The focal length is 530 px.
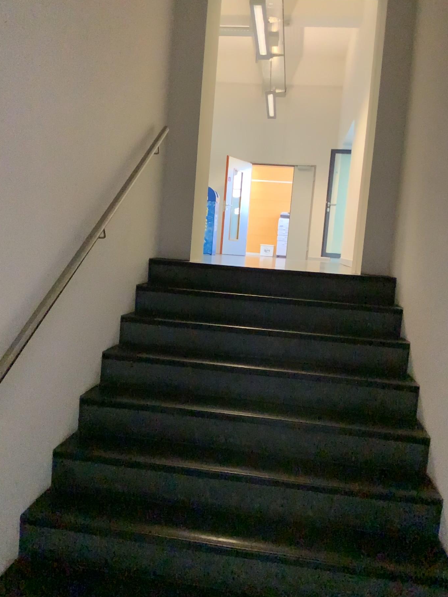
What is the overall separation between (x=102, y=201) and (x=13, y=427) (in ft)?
3.87

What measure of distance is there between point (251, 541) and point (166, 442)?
0.65m

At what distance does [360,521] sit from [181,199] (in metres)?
2.56

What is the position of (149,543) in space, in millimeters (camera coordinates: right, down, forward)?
(-286, 941, 2043)

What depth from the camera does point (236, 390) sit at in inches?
108

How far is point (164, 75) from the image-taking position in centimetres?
356

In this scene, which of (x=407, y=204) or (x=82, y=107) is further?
(x=407, y=204)

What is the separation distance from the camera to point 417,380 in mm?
2674

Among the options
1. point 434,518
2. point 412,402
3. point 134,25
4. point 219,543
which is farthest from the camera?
point 134,25

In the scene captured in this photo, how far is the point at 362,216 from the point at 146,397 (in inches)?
79.4

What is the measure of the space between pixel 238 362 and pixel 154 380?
468mm

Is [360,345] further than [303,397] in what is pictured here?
Yes

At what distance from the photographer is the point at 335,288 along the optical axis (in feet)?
11.1

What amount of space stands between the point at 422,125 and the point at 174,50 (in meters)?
1.80

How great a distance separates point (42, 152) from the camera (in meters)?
1.95

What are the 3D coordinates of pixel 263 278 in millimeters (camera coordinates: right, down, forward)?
(265, -133, 3528)

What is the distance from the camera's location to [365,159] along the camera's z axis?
370 cm

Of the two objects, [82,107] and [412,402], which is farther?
[412,402]

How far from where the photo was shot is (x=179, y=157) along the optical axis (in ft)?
12.6

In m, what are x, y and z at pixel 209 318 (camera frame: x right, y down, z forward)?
(-0.09, 0.12, 3.22)

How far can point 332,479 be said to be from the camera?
7.52 ft

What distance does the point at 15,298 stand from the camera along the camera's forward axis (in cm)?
186

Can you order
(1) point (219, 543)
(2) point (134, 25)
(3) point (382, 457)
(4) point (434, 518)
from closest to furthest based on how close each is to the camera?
(1) point (219, 543) < (4) point (434, 518) < (3) point (382, 457) < (2) point (134, 25)
